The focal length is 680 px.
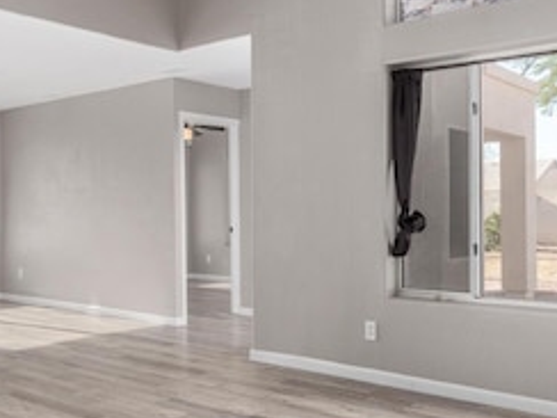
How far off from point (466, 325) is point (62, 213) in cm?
578

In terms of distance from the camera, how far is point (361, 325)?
470cm

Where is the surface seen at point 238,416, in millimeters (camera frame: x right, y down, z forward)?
(-227, 1211, 3967)

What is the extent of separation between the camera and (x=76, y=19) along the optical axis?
201 inches

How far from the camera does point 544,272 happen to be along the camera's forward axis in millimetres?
4079

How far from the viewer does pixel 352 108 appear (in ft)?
15.5

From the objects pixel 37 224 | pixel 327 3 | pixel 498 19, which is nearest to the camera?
pixel 498 19

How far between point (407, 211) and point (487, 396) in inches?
50.3

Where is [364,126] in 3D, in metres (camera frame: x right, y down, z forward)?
(0.60, -0.57, 4.66)

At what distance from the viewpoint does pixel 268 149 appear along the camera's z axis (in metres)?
5.21

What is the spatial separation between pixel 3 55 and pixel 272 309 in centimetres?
327

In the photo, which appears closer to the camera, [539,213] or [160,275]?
[539,213]

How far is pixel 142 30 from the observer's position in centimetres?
555

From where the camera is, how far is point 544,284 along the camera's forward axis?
4082mm

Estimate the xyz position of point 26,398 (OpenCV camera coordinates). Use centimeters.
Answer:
(-161, 121, 440)

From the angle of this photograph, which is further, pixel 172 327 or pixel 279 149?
pixel 172 327

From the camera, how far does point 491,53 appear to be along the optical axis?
4.18 metres

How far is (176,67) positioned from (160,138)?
982 mm

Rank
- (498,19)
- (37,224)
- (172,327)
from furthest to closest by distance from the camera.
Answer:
(37,224) > (172,327) > (498,19)

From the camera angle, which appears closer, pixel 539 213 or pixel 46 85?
pixel 539 213

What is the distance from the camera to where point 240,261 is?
7.97m

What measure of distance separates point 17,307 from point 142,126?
2.92 m

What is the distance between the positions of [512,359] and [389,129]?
5.49 feet
